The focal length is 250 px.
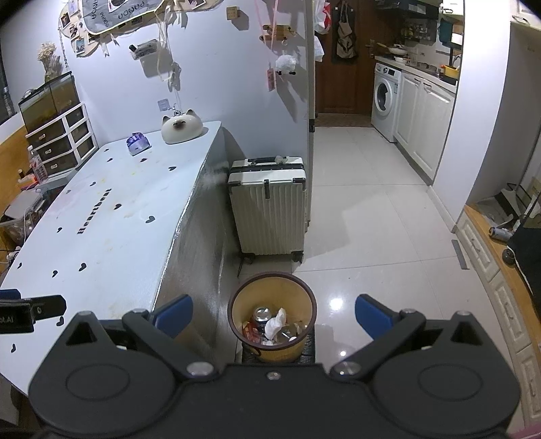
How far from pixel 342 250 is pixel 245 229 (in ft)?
1.95

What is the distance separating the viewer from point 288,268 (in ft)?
4.53

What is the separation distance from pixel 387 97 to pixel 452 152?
3.901ft

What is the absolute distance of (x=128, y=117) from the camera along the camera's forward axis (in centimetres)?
100.5

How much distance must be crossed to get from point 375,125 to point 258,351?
115.02 inches

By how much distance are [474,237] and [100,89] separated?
2285 millimetres

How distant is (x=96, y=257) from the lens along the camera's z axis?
512 mm

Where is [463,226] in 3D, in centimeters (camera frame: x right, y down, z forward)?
(125.3, -5.9, 134.3)

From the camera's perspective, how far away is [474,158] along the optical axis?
1.14 meters

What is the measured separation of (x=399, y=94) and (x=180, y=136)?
2.16m

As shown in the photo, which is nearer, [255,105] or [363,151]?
[255,105]

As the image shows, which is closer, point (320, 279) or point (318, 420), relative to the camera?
point (318, 420)

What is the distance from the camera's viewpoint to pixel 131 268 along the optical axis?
48.4cm

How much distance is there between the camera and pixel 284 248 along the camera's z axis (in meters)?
1.35

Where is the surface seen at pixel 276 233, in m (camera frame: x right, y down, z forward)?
(0.000, -0.008, 1.270)

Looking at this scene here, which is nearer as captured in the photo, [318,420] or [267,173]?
[318,420]

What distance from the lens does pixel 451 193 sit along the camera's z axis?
1463 mm

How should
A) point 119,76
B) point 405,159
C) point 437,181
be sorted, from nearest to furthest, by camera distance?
1. point 119,76
2. point 437,181
3. point 405,159

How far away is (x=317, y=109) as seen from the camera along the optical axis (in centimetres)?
299.3

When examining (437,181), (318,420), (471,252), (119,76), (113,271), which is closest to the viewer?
(318,420)

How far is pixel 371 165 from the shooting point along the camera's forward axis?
2.10m

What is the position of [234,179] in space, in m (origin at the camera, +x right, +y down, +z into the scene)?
(-0.183, -0.245, 1.079)

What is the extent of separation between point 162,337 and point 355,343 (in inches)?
45.95
